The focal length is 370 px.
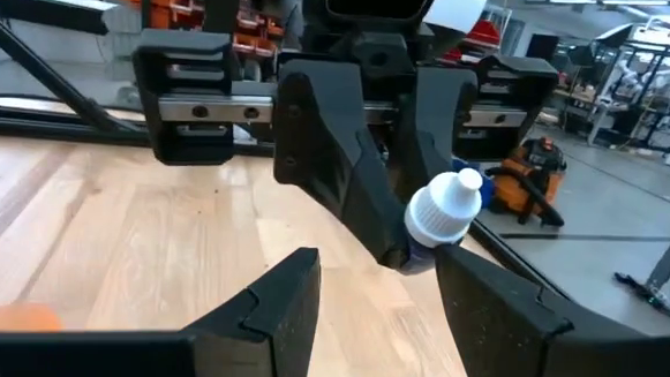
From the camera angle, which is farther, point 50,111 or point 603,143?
point 603,143

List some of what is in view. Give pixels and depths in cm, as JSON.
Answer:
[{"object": "white cap", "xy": [445, 211], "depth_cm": 9.2}]

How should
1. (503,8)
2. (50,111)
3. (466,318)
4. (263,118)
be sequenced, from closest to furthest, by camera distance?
1. (466,318)
2. (263,118)
3. (50,111)
4. (503,8)

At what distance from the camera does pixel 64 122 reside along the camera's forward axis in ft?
1.887

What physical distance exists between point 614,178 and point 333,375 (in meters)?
4.989

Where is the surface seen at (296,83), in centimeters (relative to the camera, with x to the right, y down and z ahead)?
(-1.4, -3.8, 13.5)

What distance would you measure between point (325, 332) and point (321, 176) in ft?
0.703

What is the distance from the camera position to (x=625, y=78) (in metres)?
4.278

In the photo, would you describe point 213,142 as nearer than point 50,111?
Yes

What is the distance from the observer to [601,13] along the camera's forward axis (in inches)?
163.39

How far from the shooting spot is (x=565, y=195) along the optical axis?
10.922ft

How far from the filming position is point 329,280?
0.380m

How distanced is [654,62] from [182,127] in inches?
221.93

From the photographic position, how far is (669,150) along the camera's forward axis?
171.02 inches

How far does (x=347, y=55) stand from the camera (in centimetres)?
15.7

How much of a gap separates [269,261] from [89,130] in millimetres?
385

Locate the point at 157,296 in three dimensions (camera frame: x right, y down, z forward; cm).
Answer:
(-15.0, 9.2, 31.7)

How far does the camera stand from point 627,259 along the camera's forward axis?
7.801 feet
